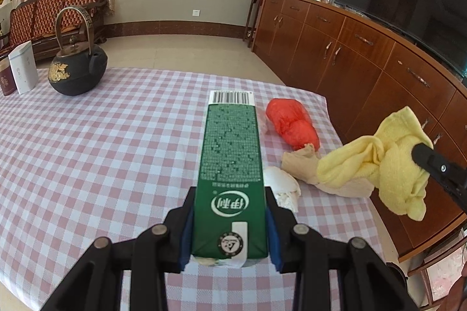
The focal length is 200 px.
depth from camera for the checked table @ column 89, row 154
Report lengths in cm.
23.4
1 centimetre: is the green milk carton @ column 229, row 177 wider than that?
Yep
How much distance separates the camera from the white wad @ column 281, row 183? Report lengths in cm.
21.5
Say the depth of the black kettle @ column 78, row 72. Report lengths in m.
0.282
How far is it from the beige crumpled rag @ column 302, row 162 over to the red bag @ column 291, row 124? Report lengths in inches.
2.7
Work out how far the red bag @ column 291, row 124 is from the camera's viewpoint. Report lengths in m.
0.291
